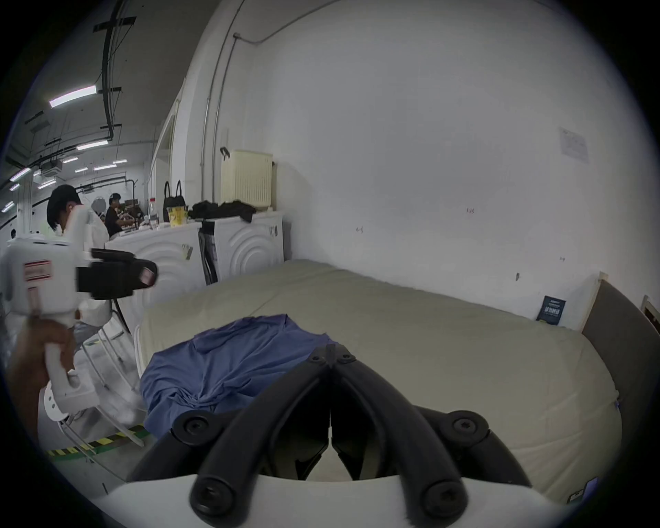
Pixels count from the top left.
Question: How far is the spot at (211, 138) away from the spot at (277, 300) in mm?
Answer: 1866 millimeters

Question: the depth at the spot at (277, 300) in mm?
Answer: 825 millimeters

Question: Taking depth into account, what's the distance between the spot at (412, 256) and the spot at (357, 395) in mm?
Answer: 1093 millimeters

